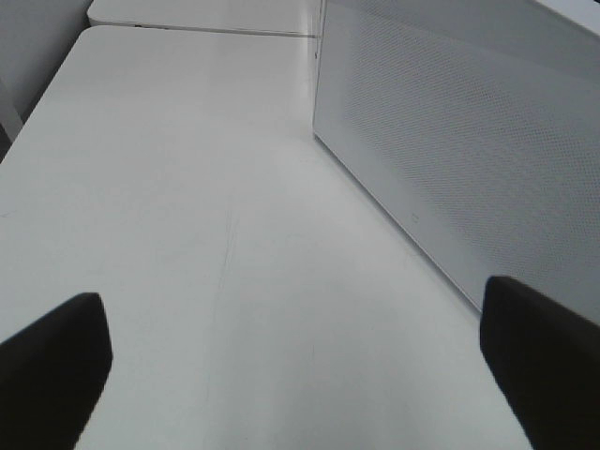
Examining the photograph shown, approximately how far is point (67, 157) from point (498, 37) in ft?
1.436

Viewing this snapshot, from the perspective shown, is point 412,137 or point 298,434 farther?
point 412,137

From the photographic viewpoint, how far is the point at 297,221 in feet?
1.496

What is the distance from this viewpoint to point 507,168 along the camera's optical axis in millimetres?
314

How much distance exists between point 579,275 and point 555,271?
0.017 meters

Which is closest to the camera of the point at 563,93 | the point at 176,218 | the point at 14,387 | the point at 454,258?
the point at 14,387

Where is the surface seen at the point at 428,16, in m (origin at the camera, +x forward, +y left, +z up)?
(0.330, -0.092, 0.133)

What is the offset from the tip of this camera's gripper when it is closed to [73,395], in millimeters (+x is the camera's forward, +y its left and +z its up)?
(-18, 50, -10)

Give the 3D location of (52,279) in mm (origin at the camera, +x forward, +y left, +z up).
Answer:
(404, 213, -65)

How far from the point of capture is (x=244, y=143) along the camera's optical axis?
20.89 inches

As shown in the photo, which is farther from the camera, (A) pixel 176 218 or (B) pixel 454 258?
(A) pixel 176 218

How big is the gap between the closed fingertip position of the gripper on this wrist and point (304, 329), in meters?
0.269

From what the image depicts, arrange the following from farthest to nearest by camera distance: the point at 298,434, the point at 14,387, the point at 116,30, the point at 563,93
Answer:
1. the point at 116,30
2. the point at 298,434
3. the point at 563,93
4. the point at 14,387

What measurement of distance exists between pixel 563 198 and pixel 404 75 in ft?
0.506

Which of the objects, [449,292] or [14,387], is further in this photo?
[449,292]

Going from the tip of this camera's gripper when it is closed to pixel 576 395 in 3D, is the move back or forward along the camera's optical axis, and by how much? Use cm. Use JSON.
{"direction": "back", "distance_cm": 3.4}

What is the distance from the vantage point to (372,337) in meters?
0.377

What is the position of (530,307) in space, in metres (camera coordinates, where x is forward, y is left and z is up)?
(0.100, -0.050, -0.022)

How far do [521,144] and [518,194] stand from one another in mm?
36

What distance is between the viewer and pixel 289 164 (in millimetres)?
510

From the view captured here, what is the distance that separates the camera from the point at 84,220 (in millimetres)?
449

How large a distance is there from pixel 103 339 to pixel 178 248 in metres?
0.319

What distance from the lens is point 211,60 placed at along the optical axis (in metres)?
0.645

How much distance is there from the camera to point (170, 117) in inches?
22.02

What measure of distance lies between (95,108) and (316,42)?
32.0 cm

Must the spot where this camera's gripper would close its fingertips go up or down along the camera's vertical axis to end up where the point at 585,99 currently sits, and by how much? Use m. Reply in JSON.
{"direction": "up", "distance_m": 0.088}

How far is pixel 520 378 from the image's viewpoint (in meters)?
0.105
